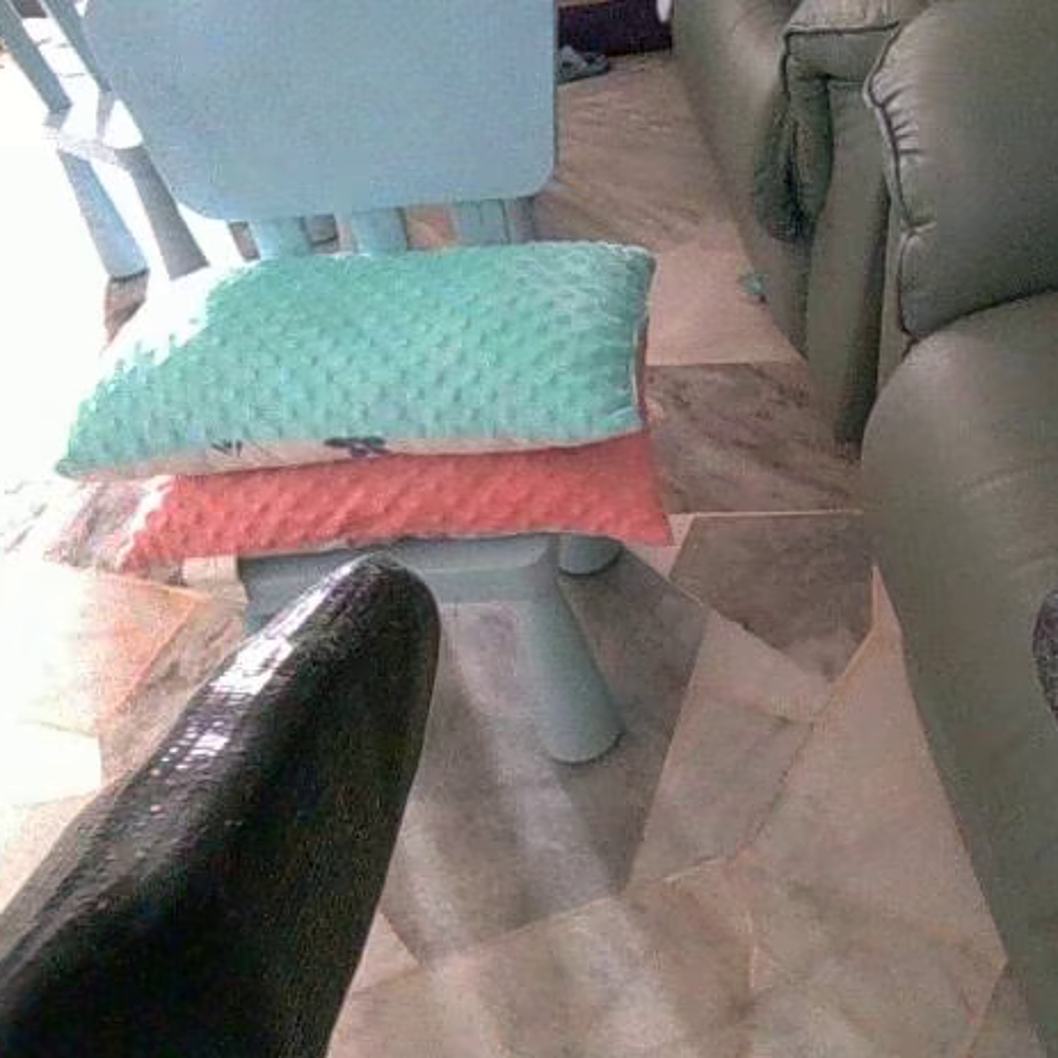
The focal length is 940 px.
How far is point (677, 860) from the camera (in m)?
0.919
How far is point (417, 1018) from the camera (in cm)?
84.4
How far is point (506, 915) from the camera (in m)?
0.898
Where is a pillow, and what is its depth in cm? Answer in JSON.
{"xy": [309, 359], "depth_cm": 72.0}
